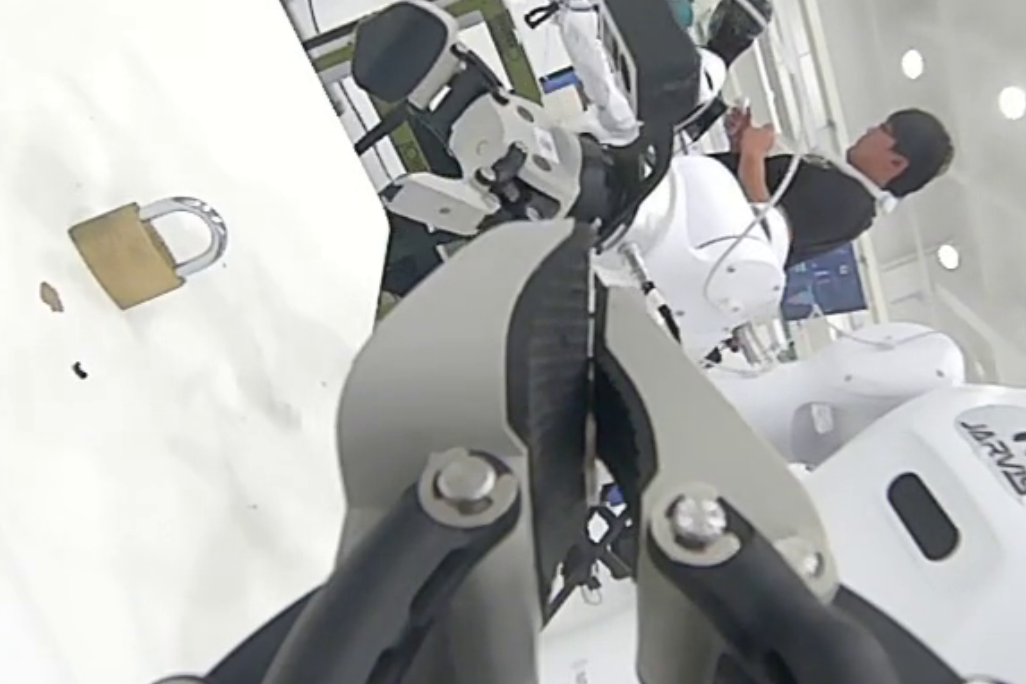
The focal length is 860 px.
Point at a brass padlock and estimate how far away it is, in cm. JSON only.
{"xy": [129, 258], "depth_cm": 39.2}
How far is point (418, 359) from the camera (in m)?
0.102
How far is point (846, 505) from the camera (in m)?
0.531
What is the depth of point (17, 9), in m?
0.402
